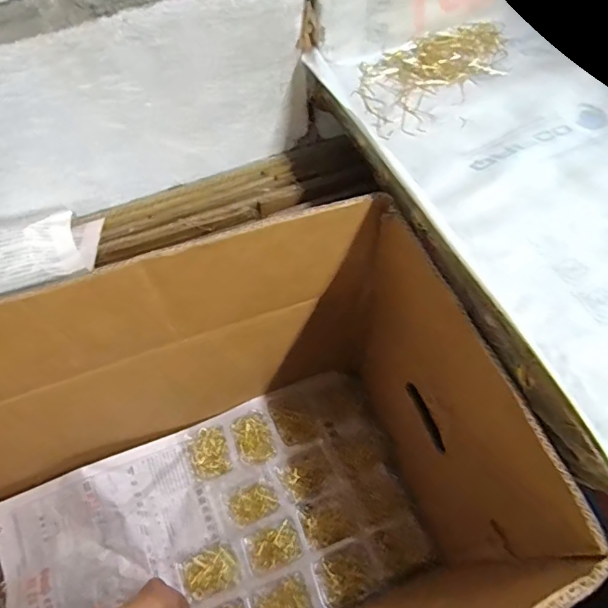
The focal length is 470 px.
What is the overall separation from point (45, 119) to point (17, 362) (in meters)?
0.225

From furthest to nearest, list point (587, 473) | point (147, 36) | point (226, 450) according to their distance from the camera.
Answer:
point (226, 450)
point (147, 36)
point (587, 473)

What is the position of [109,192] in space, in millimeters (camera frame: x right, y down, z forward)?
(-209, -120, 505)

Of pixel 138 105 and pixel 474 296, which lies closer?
pixel 474 296

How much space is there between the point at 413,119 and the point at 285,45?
141 millimetres

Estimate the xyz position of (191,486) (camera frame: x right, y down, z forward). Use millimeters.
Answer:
(-168, 273, 700)

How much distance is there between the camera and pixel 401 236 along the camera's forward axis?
0.520 m

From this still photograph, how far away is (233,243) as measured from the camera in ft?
1.353

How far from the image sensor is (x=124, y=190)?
1.670 feet

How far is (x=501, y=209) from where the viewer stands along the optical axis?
1.254ft

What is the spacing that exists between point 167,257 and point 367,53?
11.76 inches

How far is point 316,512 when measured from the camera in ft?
2.177

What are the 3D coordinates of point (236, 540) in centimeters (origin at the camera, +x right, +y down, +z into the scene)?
(-9.4, 33.4, 65.9)

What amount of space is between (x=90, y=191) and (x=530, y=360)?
1.469ft

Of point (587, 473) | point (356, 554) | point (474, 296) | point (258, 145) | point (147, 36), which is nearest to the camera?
point (587, 473)

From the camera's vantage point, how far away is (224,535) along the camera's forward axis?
66.5 centimetres

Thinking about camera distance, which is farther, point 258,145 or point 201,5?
point 258,145

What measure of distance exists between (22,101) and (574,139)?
1.577 ft

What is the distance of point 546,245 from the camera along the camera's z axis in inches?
14.28

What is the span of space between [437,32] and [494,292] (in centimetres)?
31.1

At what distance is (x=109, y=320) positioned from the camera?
44.6 cm

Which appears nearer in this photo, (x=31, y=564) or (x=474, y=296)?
(x=474, y=296)

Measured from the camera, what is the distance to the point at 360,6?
0.443m
